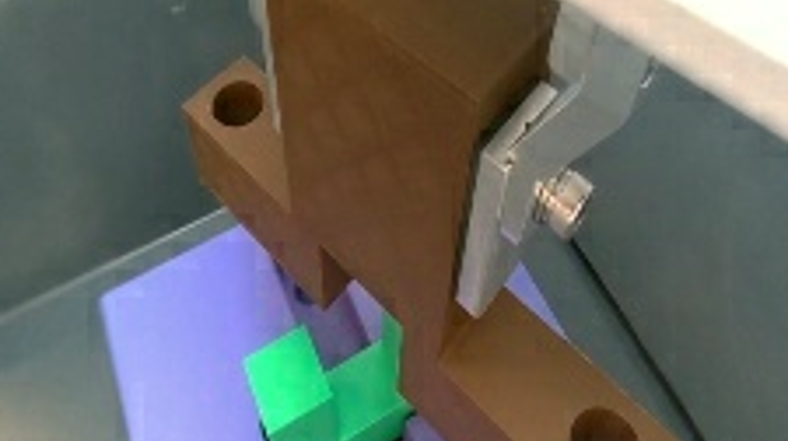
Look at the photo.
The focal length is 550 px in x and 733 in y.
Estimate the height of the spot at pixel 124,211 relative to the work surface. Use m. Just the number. 0.023
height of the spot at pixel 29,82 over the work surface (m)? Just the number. 0.103
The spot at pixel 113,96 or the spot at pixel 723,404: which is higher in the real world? spot at pixel 113,96
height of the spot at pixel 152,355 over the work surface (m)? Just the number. 0.052
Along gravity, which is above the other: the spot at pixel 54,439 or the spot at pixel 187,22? spot at pixel 187,22
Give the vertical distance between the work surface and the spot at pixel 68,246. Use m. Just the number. 0.019
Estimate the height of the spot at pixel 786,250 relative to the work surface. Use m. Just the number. 0.073
